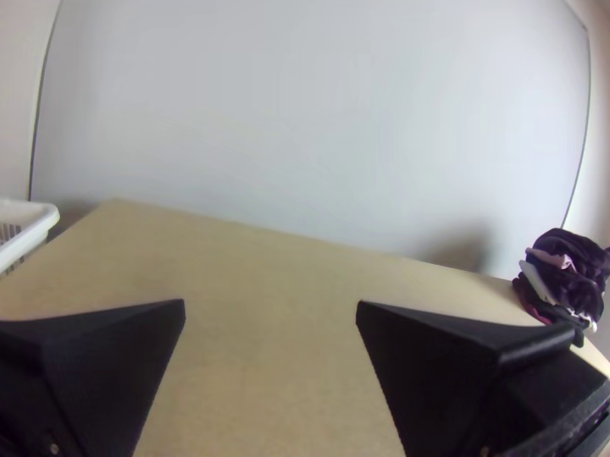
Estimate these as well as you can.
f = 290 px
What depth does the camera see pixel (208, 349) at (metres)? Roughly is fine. approx. 0.23 m
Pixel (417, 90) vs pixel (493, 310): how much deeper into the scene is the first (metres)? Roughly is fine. approx. 0.12 m
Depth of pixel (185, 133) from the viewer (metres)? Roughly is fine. approx. 0.57 m
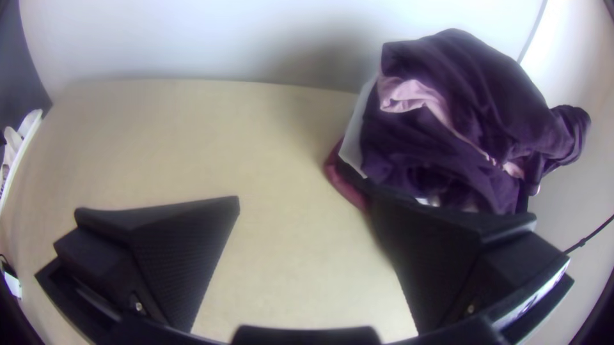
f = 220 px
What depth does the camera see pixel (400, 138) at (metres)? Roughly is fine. approx. 0.20 m
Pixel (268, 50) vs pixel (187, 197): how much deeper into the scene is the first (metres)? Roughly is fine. approx. 0.24 m
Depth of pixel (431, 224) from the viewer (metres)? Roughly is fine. approx. 0.06 m
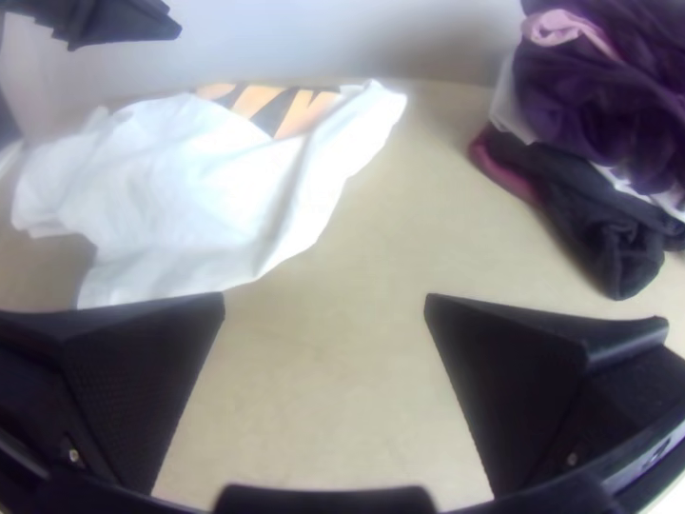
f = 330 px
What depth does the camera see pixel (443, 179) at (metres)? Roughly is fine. approx. 0.29 m
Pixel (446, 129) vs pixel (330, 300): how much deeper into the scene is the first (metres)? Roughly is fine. approx. 0.12 m
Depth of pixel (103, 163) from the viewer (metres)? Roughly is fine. approx. 0.22 m
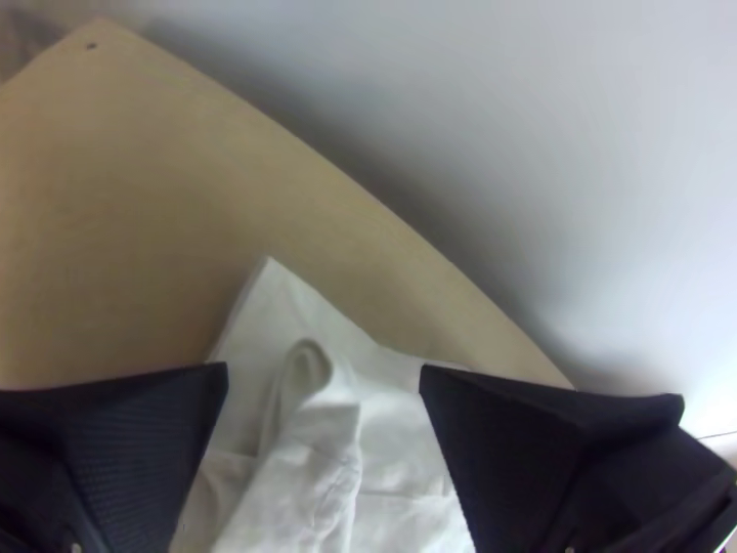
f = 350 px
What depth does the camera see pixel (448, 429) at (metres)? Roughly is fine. approx. 0.09 m
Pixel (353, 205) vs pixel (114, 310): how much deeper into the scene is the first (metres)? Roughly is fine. approx. 0.09 m
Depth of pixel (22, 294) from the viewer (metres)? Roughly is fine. approx. 0.09 m
